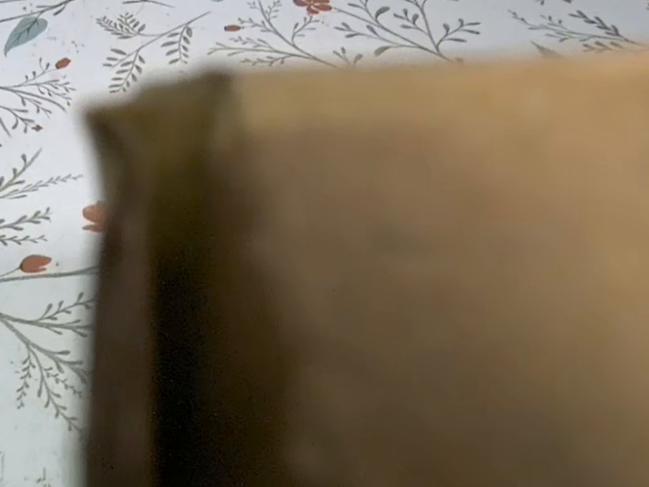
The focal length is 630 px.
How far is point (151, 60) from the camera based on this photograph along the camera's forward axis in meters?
0.305

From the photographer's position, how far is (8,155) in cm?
24.6

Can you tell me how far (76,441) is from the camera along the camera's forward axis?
174 millimetres

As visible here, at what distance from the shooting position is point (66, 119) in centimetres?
26.7

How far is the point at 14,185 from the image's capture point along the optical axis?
0.774 ft

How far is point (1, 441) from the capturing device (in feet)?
0.550
